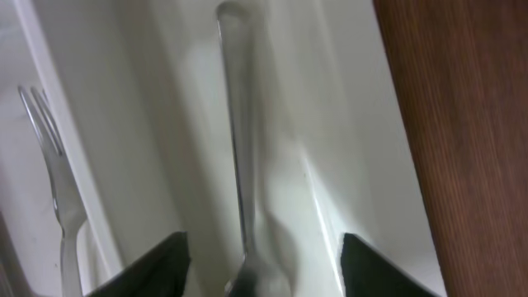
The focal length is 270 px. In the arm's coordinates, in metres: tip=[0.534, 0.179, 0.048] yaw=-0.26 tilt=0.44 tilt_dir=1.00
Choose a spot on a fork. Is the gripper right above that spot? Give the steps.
Fork: at (70, 214)
Going straight down, the gripper lands at: (248, 212)
Offset right in the image ≈ -0.091 m
Offset up in the image ≈ 0.000 m
Image right, in the arm's axes = (cos(yaw), sin(yaw)) = (cos(-0.26), sin(-0.26)) = (0.966, -0.257)
Image up, in the arm's axes = (-sin(yaw), cos(yaw)) = (0.257, 0.966)
Move = offset right × image right + offset up × image up = -0.091 × (0.966, -0.257) + 0.000 × (0.257, 0.966) = (-0.088, 0.023) m
Goal = tip + move = (0.534, 0.179) + (-0.088, 0.023) = (0.446, 0.202) m
Length of the move = √((-0.088)² + 0.023²) = 0.091 m
Lined up (within 0.02 m)? 0.091 ≥ 0.02, so no
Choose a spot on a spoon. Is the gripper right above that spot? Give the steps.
Spoon: at (261, 281)
Going straight down, the gripper lands at: (248, 212)
Offset right in the image ≈ 0.007 m
Offset up in the image ≈ -0.037 m
Image right, in the arm's axes = (cos(yaw), sin(yaw)) = (cos(-0.26), sin(-0.26)) = (0.966, -0.257)
Image up, in the arm's axes = (-sin(yaw), cos(yaw)) = (0.257, 0.966)
Move = offset right × image right + offset up × image up = 0.007 × (0.966, -0.257) + (-0.037) × (0.257, 0.966) = (-0.003, -0.038) m
Goal = tip + move = (0.534, 0.179) + (-0.003, -0.038) = (0.531, 0.141) m
Length of the move = √((-0.003)² + (-0.038)²) = 0.038 m
Lined up (within 0.02 m)? 0.038 ≥ 0.02, so no
